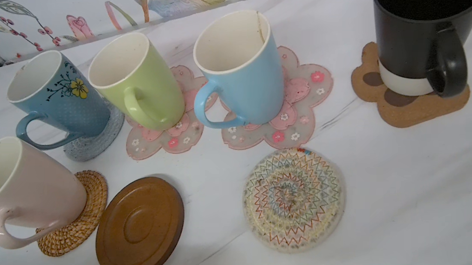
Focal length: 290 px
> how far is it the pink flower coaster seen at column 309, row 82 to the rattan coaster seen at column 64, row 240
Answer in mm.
360 mm
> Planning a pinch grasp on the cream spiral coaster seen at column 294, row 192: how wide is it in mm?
103 mm
